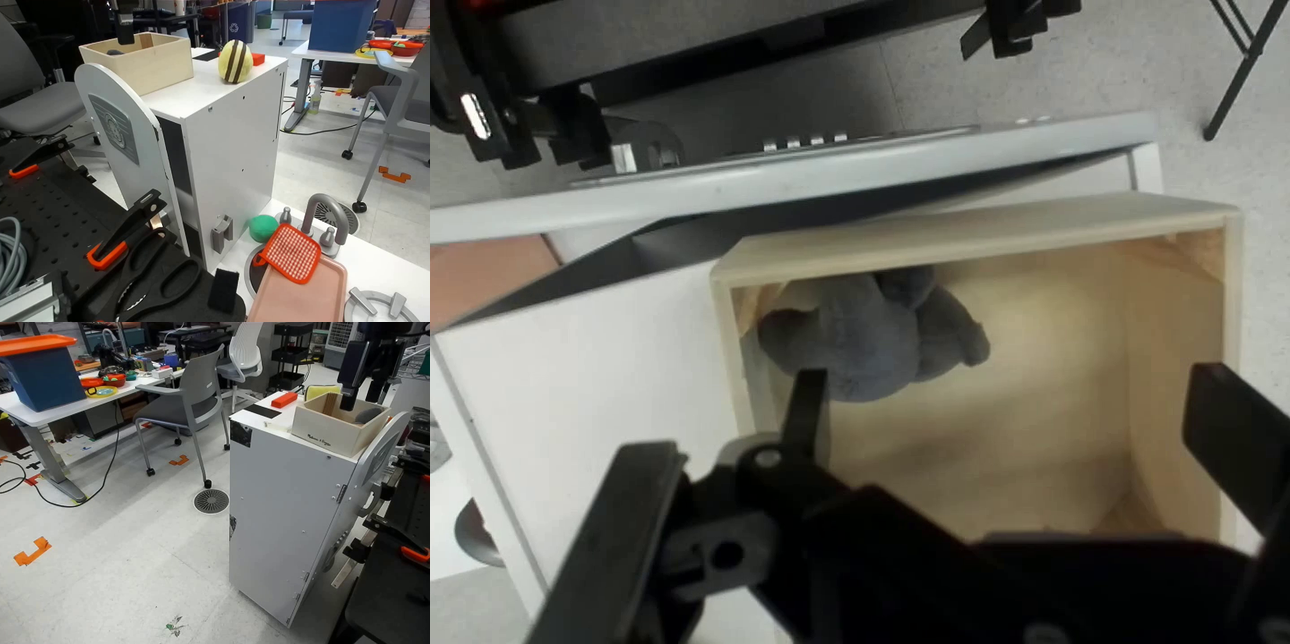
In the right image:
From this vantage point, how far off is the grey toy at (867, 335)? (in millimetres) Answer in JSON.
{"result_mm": 171}
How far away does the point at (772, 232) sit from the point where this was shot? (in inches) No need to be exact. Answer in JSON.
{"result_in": 9}
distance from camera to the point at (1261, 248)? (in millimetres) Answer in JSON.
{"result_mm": 1029}
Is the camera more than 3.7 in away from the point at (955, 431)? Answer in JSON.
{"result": true}
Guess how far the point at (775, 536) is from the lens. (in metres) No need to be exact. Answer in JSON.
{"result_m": 0.11}
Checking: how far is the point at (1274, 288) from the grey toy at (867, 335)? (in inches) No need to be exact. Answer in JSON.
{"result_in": 44}
